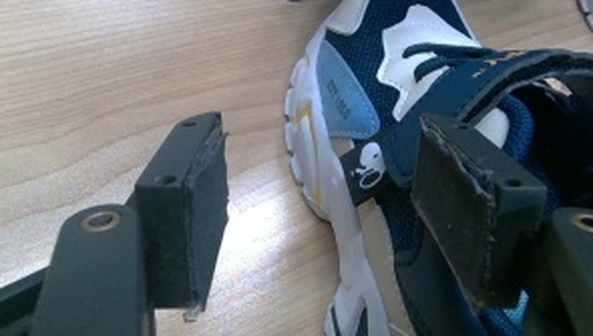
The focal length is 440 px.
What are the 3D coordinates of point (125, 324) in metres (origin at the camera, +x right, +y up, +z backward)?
(-0.021, -0.019, -0.053)

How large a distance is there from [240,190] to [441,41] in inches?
3.91

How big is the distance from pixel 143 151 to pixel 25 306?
4.28 inches

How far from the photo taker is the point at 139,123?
17.6 cm

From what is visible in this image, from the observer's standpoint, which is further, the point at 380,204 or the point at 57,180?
the point at 57,180

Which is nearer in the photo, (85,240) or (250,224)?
(85,240)

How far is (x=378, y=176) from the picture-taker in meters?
0.124

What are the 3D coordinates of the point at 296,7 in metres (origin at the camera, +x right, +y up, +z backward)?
(0.000, 0.088, -0.235)

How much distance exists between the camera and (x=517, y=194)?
0.071 metres

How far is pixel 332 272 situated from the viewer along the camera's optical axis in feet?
0.563

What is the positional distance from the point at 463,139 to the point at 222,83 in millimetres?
132

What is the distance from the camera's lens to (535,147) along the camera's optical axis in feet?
0.479

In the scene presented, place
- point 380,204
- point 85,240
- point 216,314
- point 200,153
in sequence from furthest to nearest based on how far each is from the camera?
point 216,314 → point 380,204 → point 200,153 → point 85,240

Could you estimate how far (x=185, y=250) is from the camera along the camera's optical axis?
79 mm

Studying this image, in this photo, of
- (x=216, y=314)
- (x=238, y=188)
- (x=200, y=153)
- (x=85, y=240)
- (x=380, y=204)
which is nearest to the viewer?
(x=85, y=240)

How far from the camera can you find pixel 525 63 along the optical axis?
0.106m

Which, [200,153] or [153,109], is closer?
[200,153]

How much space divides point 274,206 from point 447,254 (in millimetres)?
96

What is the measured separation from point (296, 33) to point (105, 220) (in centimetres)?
17.4

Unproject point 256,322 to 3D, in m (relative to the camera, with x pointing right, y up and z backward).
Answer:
(-0.014, -0.054, -0.155)

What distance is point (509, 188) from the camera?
7.1cm

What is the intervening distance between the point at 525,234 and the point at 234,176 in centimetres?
12.2

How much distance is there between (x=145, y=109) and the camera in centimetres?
18.0
